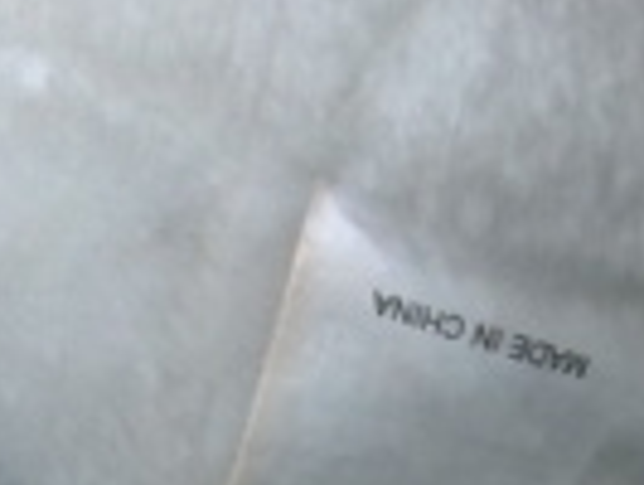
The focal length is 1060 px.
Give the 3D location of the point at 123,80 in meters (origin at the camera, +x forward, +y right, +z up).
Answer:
(0.088, -0.017, 0.013)

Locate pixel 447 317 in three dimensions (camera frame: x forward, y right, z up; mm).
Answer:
(63, 7, -5)

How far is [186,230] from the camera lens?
8.6 centimetres

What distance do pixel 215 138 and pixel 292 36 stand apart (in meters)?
0.010

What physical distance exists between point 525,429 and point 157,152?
0.039 m

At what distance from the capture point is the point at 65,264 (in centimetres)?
9.3

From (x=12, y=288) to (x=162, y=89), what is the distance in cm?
2.5

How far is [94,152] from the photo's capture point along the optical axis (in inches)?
3.57

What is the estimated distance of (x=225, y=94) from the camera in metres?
0.083

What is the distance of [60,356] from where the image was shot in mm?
94

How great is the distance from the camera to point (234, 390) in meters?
0.072

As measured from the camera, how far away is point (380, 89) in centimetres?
7.7

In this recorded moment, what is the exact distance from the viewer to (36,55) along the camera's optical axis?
0.094 m

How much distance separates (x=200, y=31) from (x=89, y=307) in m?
0.026

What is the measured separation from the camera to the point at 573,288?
0.062 m

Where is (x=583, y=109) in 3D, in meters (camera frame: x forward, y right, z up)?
(0.073, 0.017, 0.008)
